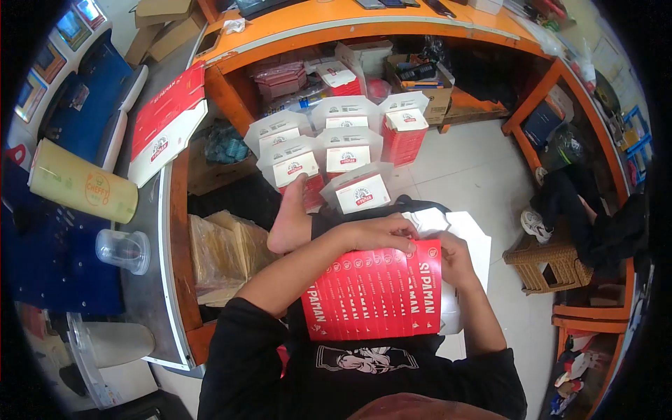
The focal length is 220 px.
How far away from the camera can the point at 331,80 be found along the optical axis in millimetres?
746

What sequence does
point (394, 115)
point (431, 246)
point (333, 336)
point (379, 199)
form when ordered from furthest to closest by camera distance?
point (394, 115) → point (379, 199) → point (333, 336) → point (431, 246)

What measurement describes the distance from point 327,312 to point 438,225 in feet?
0.985

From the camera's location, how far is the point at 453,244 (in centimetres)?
34.5

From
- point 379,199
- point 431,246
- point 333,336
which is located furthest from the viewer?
point 379,199

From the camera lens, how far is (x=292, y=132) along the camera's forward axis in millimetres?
856

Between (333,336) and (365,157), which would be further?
(365,157)

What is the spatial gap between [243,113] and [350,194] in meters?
0.500

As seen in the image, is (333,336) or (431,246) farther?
(333,336)

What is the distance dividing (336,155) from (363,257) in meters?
0.575

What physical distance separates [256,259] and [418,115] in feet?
2.859

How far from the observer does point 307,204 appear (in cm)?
111.9

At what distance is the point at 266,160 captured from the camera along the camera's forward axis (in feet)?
2.704

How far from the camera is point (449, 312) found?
39.2 centimetres

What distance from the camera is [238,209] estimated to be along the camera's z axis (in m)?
1.134

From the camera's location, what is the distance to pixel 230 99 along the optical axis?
0.614m

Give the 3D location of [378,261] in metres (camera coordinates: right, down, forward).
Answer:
(0.082, 0.092, 0.366)

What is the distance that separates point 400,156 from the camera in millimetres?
1028

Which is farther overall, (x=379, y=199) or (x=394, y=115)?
(x=394, y=115)

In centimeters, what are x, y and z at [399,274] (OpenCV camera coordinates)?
(11.7, 11.3, 34.5)

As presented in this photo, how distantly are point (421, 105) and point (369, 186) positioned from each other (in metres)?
0.483

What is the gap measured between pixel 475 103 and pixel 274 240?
1.405 meters

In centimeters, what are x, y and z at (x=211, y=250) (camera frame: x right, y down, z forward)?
(-29.1, 10.3, 46.2)
